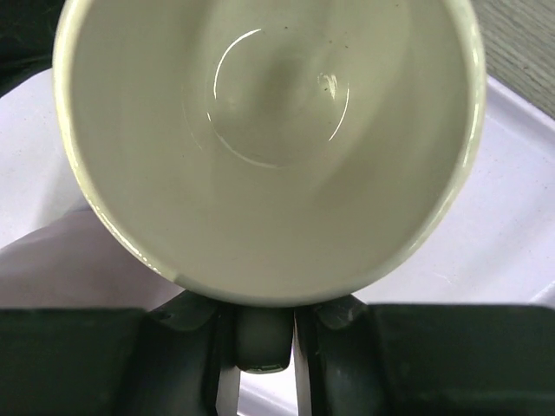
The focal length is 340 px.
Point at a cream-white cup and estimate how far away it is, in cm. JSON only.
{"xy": [272, 149], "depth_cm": 13.4}
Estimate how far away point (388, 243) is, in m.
0.077
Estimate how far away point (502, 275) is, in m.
0.167
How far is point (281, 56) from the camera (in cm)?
12.6
